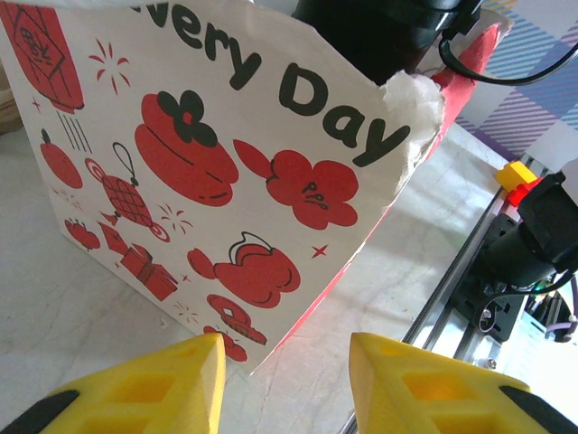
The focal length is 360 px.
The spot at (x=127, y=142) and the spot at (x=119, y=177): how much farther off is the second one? Measured from the camera, the spot at (x=119, y=177) sits behind the spot at (x=127, y=142) by 2.6 cm.
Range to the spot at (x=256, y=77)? The spot at (x=256, y=77) lies at roughly 10.5 cm from the camera.
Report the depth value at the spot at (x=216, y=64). The range from the camera to the spot at (x=216, y=64) is 10.9 cm.
